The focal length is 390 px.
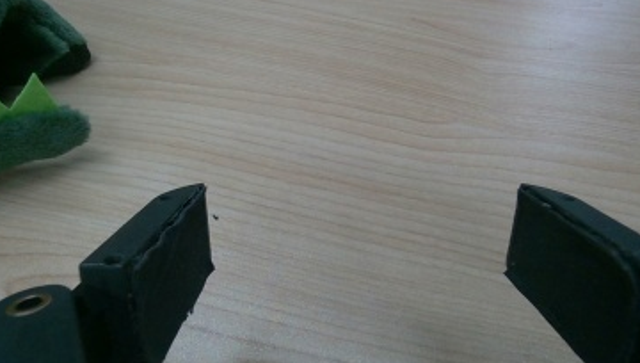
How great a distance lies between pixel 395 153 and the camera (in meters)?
0.168

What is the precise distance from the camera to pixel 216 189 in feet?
0.514

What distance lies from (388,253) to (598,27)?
0.217 meters

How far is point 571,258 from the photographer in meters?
0.073

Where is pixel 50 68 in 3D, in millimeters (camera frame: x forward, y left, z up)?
(203, 141, 59)

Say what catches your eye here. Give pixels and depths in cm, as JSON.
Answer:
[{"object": "plush", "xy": [2, 130], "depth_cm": 14.1}]

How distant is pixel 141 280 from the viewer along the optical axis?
0.208 ft

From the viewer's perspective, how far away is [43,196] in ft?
0.511

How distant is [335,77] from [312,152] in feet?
0.185

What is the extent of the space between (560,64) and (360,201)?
15.1 cm

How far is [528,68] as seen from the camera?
20.9 centimetres

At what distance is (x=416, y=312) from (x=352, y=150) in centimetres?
7.5

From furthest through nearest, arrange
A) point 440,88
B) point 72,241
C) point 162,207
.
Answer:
point 440,88
point 72,241
point 162,207

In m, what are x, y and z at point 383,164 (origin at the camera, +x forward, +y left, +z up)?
(0.164, -0.027, 0.007)

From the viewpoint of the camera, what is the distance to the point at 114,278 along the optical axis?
0.199 feet

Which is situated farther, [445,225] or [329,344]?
[445,225]

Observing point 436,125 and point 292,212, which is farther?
point 436,125

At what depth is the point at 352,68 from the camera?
21.0 centimetres
